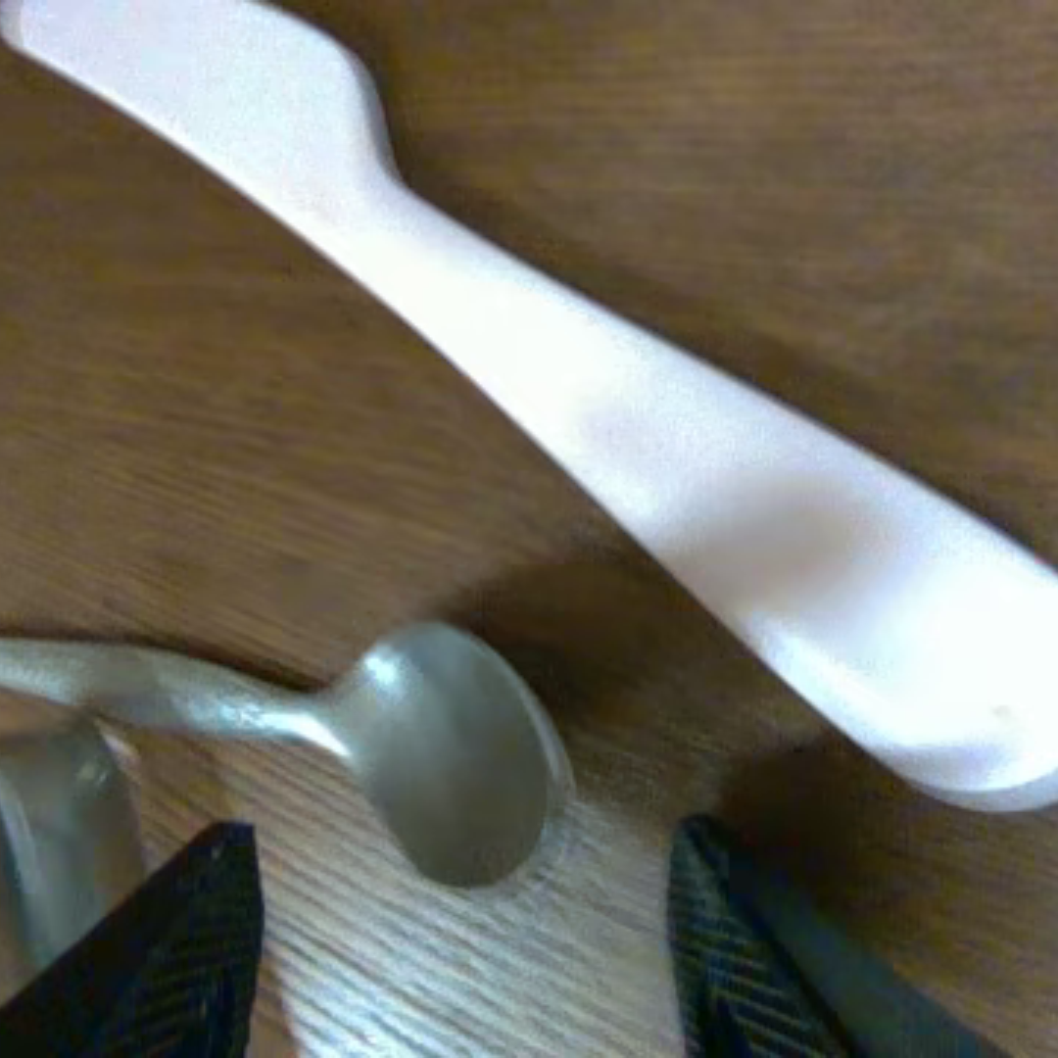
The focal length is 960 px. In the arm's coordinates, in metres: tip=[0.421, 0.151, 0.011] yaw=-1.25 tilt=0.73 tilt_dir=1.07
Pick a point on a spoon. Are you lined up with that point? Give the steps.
Spoon: pixel (433, 724)
Where the gripper would land, going straight down: (545, 830)
Offset right in the image ≈ -0.014 m
Offset up in the image ≈ 0.011 m
Image right, in the arm's axes = (cos(yaw), sin(yaw)) = (cos(-1.25), sin(-1.25)) = (0.315, -0.949)
Image up, in the arm's axes = (-sin(yaw), cos(yaw)) = (0.949, 0.315)
Move = offset right × image right + offset up × image up = -0.014 × (0.315, -0.949) + 0.011 × (0.949, 0.315) = (0.006, 0.017) m
Target = tip + move = (0.421, 0.151) + (0.006, 0.017) = (0.427, 0.168) m
Length of the move = √(0.006² + 0.017²) = 0.018 m
Lined up (within 0.02 m)? 0.018 < 0.02, so yes
